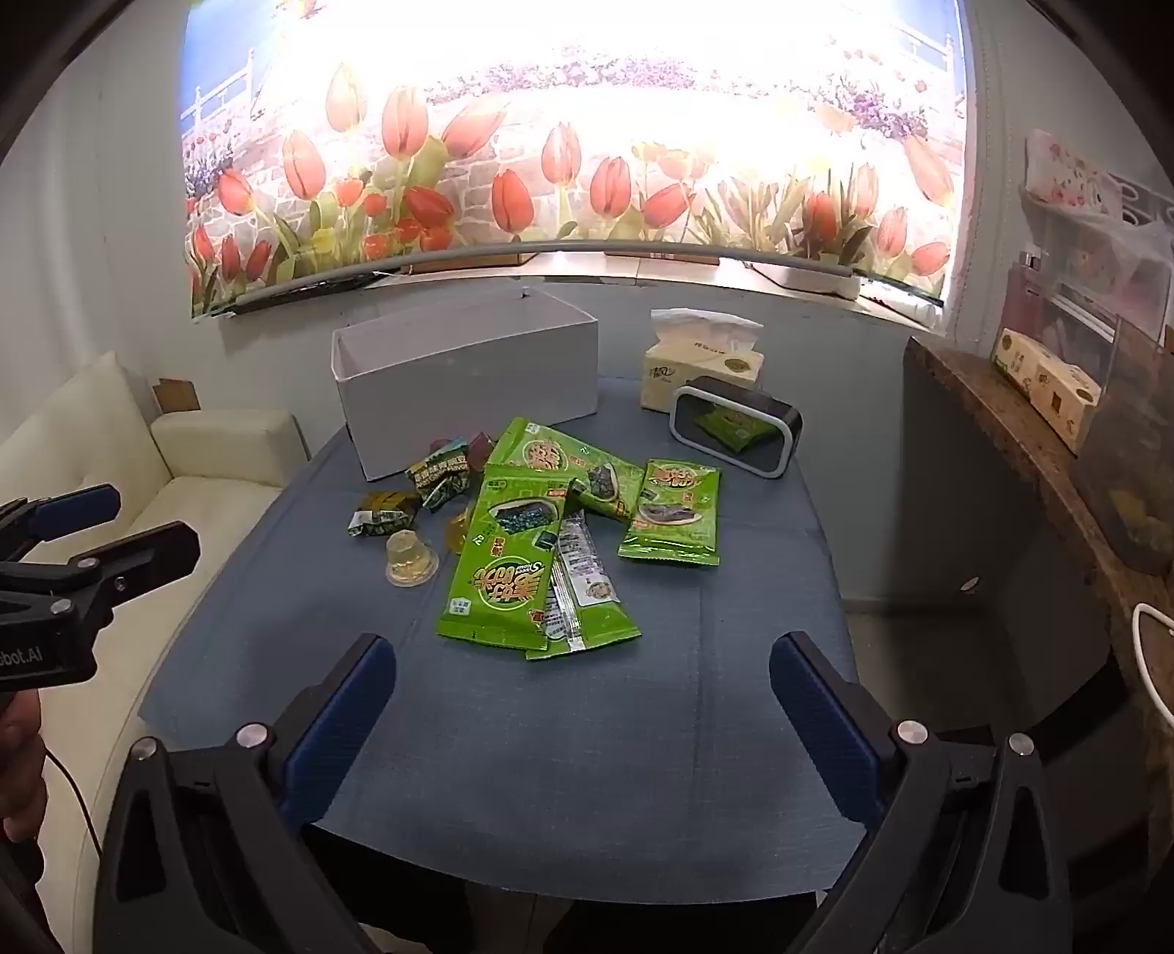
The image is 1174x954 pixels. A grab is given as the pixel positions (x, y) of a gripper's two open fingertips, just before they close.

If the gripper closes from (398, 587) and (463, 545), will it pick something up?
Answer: No

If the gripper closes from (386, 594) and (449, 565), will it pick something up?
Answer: No

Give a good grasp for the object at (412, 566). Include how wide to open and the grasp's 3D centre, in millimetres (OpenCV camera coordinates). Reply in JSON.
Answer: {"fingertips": [[379, 573], [440, 548]], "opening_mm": 57, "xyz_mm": [-139, 45, 354]}

